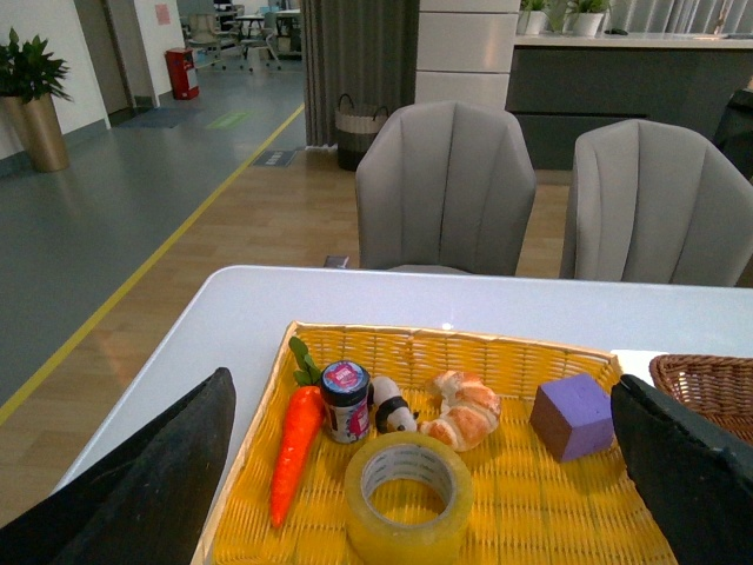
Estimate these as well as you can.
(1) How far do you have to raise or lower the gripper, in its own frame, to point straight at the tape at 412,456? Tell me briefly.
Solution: Shift 28.5 cm down.
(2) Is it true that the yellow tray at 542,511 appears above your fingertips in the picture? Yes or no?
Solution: No.
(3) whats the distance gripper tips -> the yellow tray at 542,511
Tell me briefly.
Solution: 41.0 cm, roughly.
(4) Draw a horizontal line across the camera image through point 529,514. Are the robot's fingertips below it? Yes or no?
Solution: No.
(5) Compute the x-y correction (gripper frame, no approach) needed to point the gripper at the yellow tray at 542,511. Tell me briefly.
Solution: Go 14.8 cm to the right and 32.9 cm down.
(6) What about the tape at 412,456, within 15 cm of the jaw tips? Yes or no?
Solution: no
